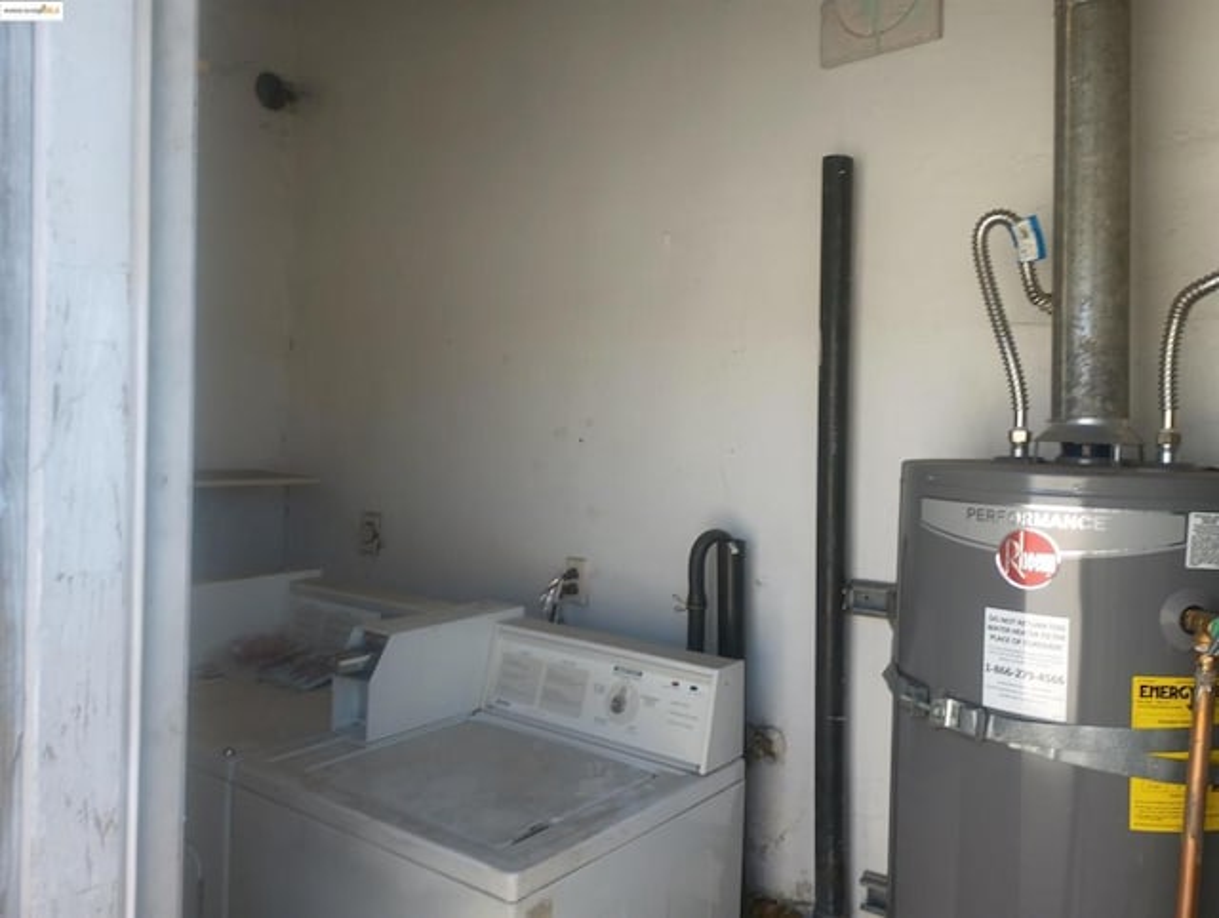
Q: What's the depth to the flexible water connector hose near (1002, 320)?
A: 1.87 meters, roughly.
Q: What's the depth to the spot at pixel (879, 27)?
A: 2.16 meters, roughly.
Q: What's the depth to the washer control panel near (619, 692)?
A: 2.20 meters, roughly.
